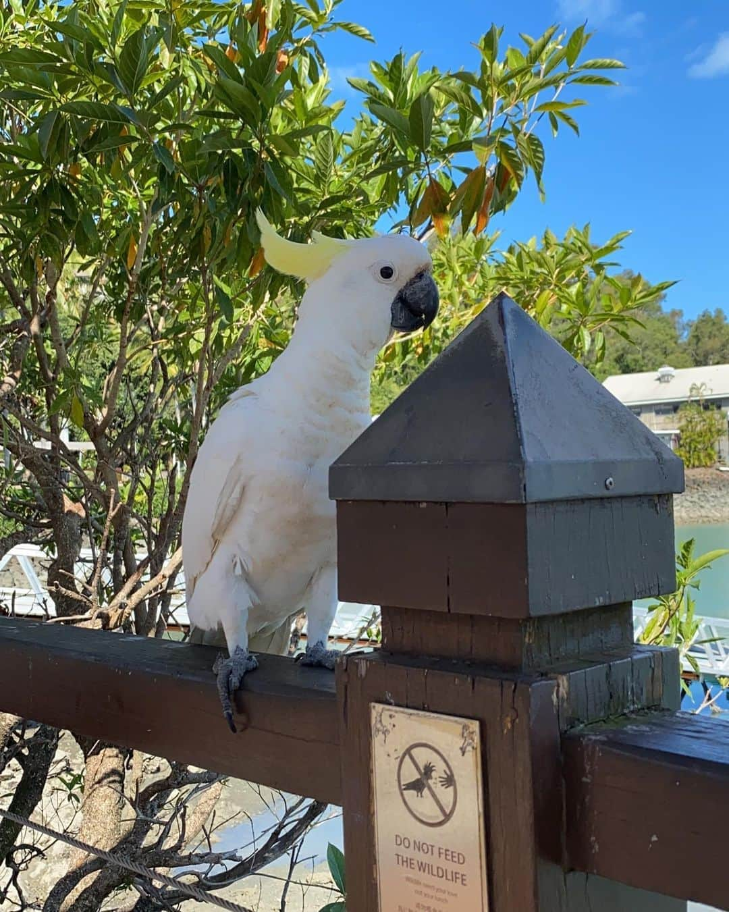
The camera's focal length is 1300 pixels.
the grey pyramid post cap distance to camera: 73.4 cm
